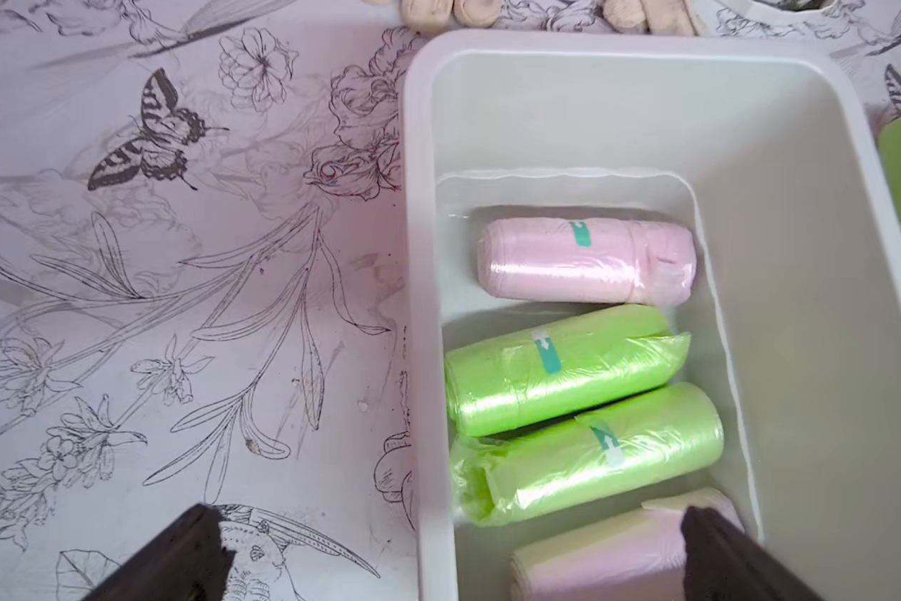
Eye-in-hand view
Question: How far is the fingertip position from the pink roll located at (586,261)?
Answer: ~21.4 cm

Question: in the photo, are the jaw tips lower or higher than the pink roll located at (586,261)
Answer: lower

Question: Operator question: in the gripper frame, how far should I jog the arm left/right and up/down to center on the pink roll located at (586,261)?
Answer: 7.9 cm to the right, then 4.0 cm down

